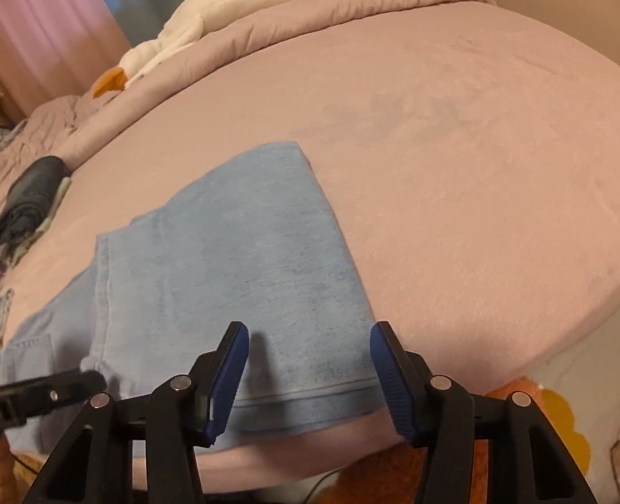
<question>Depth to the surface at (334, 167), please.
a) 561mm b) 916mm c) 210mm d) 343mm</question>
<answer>c</answer>
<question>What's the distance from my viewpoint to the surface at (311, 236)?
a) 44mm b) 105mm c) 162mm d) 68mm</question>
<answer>c</answer>
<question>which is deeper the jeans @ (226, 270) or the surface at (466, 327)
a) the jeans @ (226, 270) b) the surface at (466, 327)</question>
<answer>a</answer>
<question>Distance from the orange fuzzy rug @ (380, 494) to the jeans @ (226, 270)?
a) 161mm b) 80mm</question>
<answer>a</answer>
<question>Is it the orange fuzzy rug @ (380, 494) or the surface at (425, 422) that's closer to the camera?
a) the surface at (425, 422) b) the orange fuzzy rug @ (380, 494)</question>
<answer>a</answer>
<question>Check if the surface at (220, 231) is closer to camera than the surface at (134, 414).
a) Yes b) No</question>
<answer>b</answer>
